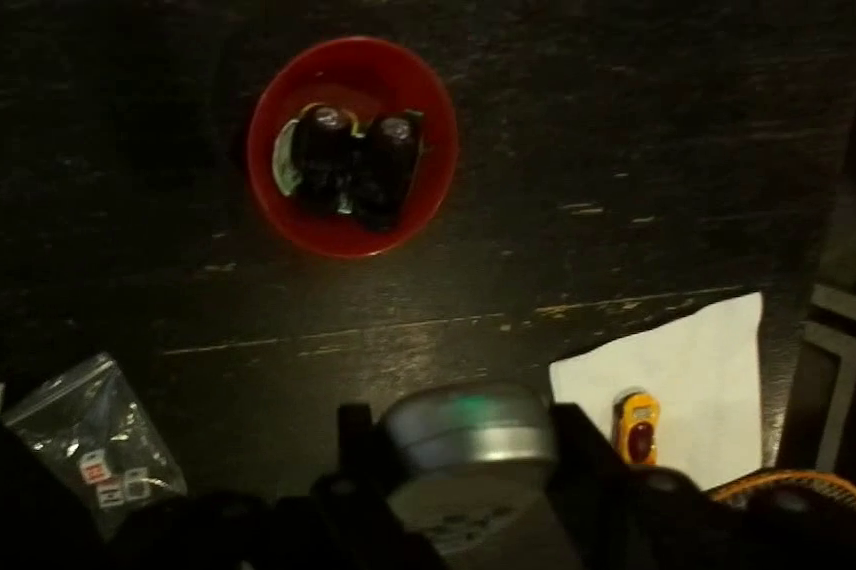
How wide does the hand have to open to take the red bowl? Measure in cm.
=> 11.8
